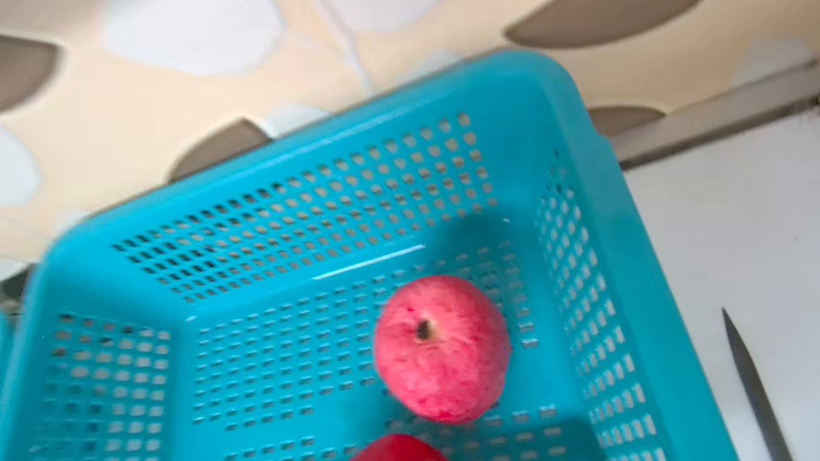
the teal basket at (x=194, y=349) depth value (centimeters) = 36.4
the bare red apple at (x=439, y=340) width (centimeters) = 6.6
